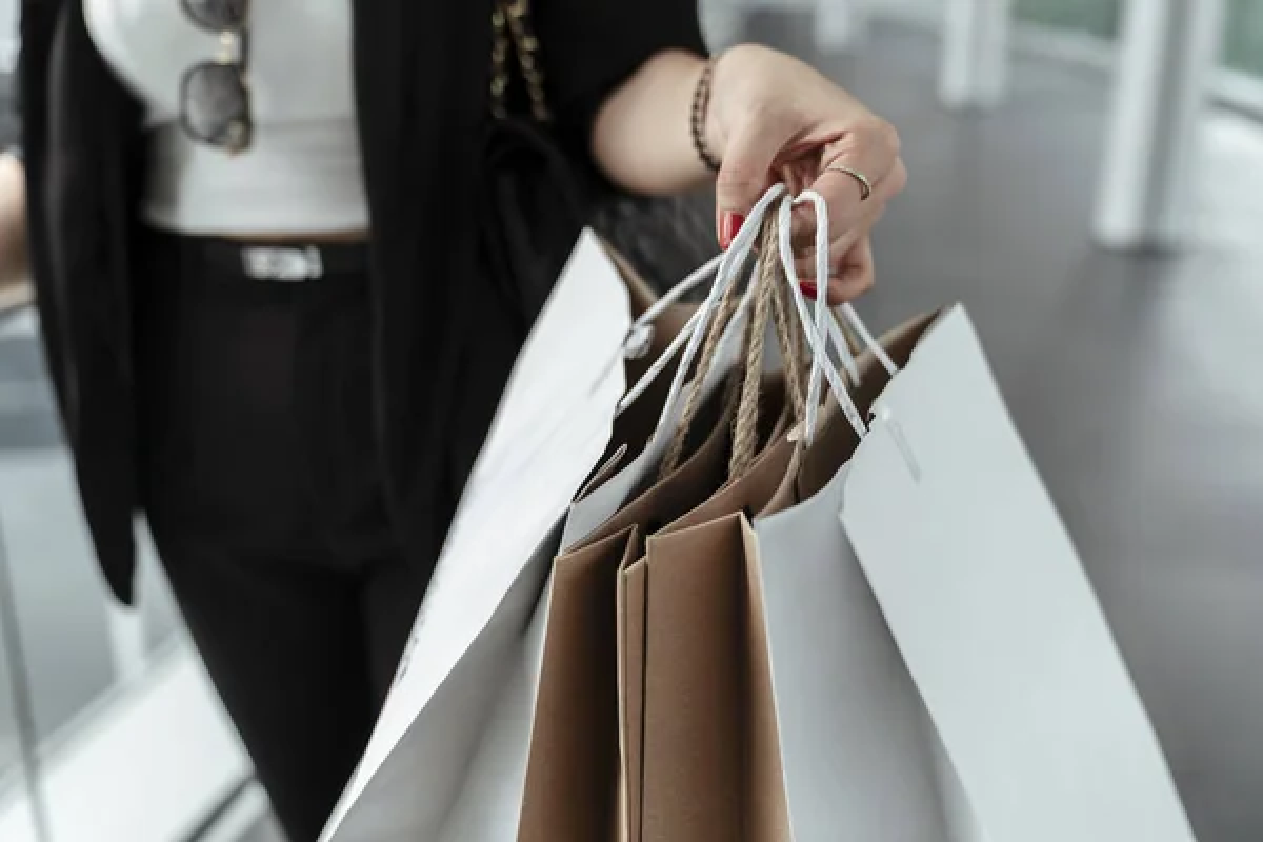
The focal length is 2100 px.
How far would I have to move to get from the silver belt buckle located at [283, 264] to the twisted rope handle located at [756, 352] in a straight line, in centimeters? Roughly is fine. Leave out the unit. 53
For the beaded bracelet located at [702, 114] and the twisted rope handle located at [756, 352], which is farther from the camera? beaded bracelet
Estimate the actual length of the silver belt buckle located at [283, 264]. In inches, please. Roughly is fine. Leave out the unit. 2
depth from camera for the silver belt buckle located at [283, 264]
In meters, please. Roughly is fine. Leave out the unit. 1.44
